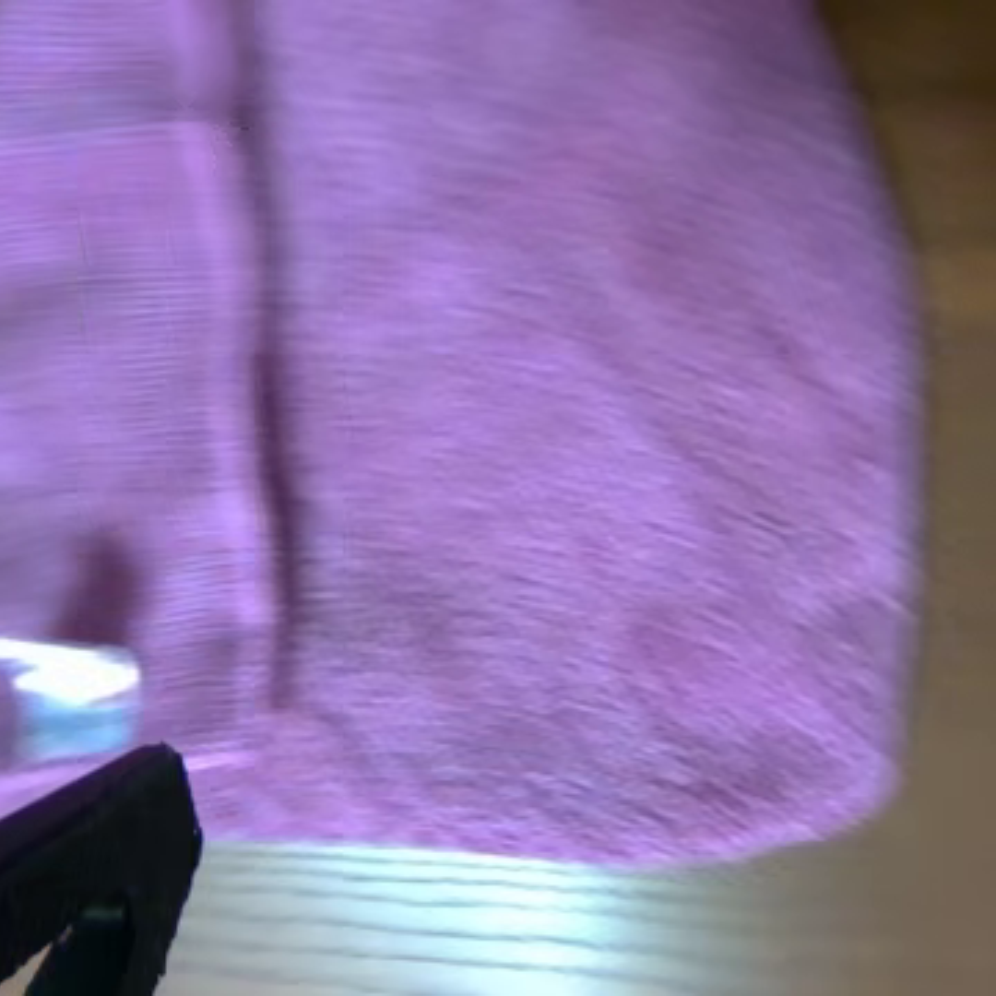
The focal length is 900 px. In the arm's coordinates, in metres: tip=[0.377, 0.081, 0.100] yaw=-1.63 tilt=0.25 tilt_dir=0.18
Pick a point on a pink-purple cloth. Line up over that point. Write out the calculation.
Pink-purple cloth: at (377, 405)
Spot straight below the gripper: (634, 559)
Offset right in the image ≈ -0.057 m
Offset up in the image ≈ 0.035 m
Image right, in the arm's axes = (cos(yaw), sin(yaw)) = (cos(-1.63), sin(-1.63)) = (-0.059, -0.998)
Image up, in the arm's axes = (-sin(yaw), cos(yaw)) = (0.998, -0.059)
Move = offset right · image right + offset up · image up = -0.057 · (-0.059, -0.998) + 0.035 · (0.998, -0.059) = (0.038, 0.055) m
Target = tip + move = (0.377, 0.081) + (0.038, 0.055) = (0.415, 0.136) m
Length of the move = √(0.038² + 0.055²) = 0.067 m
Lined up before the move (within 0.02 m)? 0.067 ≥ 0.02, so no
